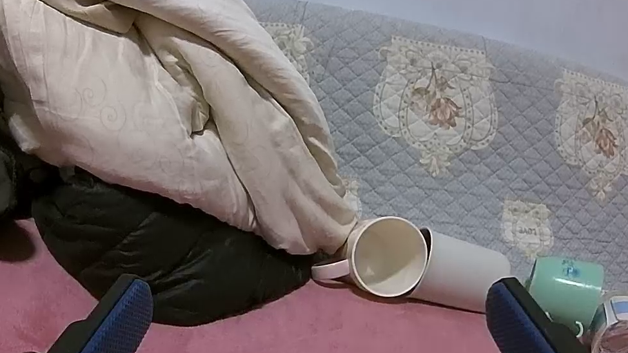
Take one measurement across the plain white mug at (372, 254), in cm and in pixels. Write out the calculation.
Actual size ≈ 7.7 cm
Endpoints: (363, 290), (382, 217)
Size in pixels = √((382 − 363)² + (290 − 217)²) = 75 px
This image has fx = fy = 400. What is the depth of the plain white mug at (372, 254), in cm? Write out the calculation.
Distance = focal length × actual size / size in pixels = 400 × 7.7 / 75 = 41.1 cm
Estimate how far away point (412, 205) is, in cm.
54.1
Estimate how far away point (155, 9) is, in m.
0.29
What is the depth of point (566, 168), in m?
0.53
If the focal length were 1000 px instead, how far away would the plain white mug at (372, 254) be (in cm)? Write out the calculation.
Distance = focal length × actual size / size in pixels = 1000 × 7.7 / 75 = 102.7 cm
